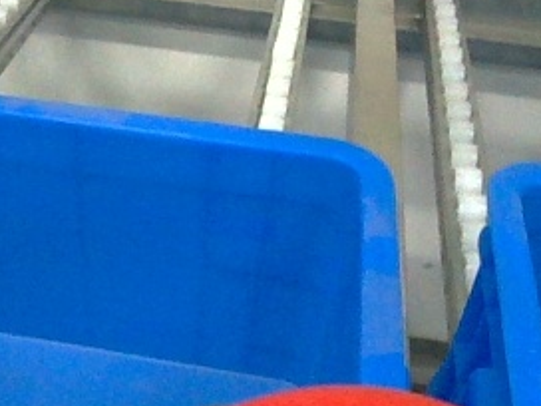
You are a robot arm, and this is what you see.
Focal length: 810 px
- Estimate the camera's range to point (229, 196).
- approx. 0.381 metres
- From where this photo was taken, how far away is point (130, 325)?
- approx. 0.439 metres
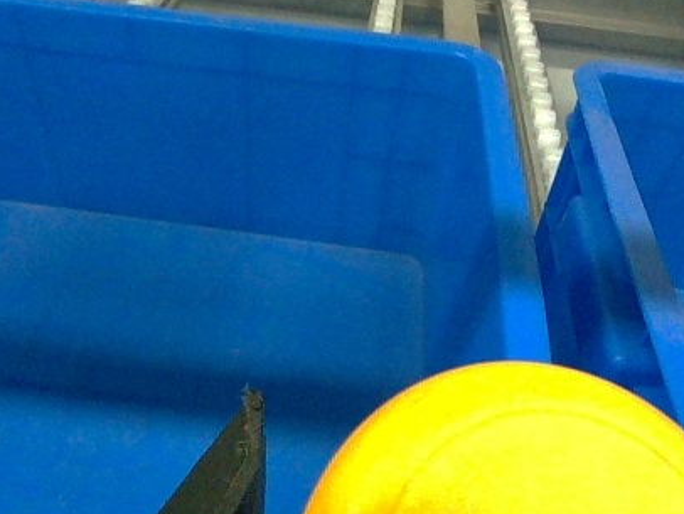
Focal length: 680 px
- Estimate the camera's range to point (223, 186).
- approx. 0.467 metres
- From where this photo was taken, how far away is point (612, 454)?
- approx. 0.065 metres
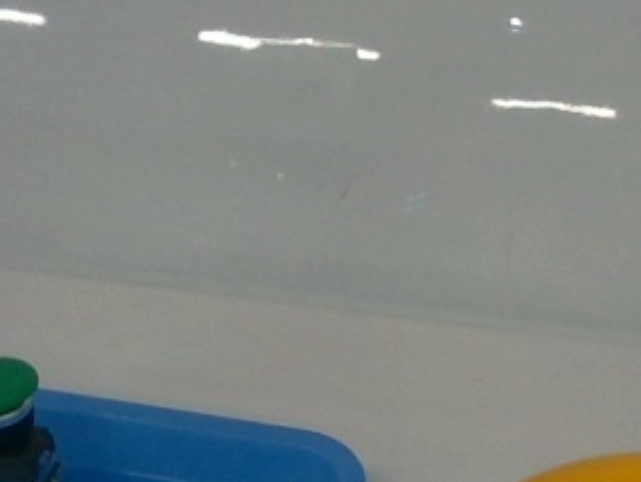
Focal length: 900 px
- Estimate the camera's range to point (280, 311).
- approx. 0.617 metres
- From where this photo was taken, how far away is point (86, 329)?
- approx. 0.589 metres
